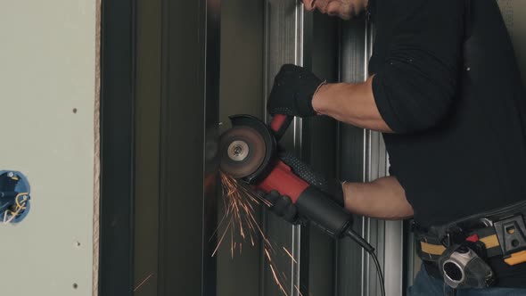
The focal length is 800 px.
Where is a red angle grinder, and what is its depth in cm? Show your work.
Position in the image: (278, 176)
Endpoints: (230, 129), (373, 250)
Size in pixels = √((373 - 230)² + (250 - 129)²) = 187 px
True size ≈ 39.1 cm
Distance = focal length · true size / size in pixels = 800 · 39.1 / 187 = 167.3 cm
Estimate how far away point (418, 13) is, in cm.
146.5
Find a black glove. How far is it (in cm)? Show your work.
Position in the image: (310, 178)
Endpoints: (269, 202), (335, 179)
Size in pixels = √((335 - 269)² + (202 - 179)²) = 70 px
True size ≈ 15.1 cm
Distance = focal length · true size / size in pixels = 800 · 15.1 / 70 = 172.6 cm
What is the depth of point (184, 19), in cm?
142.5
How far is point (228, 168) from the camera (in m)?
1.637
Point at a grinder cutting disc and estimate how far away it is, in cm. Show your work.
Position in the image: (242, 152)
Endpoints: (234, 177), (248, 127)
Size in pixels = √((248 - 234)² + (177 - 127)²) = 52 px
True size ≈ 10.8 cm
Distance = focal length · true size / size in pixels = 800 · 10.8 / 52 = 166.2 cm
